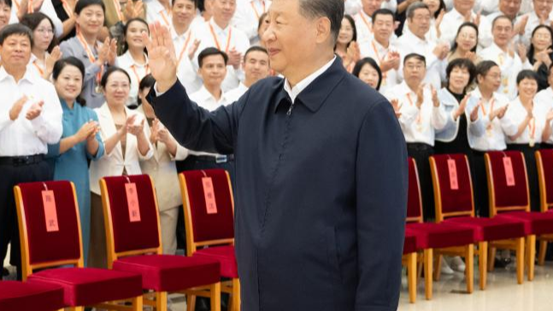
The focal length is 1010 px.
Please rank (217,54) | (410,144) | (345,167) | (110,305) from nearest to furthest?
(345,167) < (110,305) < (217,54) < (410,144)

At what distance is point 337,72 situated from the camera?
2251 mm

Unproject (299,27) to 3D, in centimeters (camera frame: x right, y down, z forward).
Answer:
(5, -28, 221)

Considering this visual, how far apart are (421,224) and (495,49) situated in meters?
2.54

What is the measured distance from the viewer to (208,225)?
5820 mm

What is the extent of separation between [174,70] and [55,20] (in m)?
4.48

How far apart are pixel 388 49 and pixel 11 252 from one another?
156 inches

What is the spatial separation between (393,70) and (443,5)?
6.19 ft

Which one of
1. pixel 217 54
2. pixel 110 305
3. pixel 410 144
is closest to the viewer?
pixel 110 305

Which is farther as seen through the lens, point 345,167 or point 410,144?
point 410,144

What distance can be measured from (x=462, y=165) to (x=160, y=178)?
2.39 meters

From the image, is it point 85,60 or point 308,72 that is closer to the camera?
point 308,72

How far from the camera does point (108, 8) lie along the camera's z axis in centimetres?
719

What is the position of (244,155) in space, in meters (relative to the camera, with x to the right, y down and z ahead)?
(-0.07, 0.00, 2.31)

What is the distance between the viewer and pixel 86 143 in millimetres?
5716

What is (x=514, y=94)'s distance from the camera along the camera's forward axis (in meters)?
8.83

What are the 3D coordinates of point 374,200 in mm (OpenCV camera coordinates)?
(209, 96, 2169)

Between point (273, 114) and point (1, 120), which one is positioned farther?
point (1, 120)

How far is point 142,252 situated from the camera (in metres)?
5.51

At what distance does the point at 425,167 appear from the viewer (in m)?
7.43

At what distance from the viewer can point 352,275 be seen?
2214mm

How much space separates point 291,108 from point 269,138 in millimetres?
83

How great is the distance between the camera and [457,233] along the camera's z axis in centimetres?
675
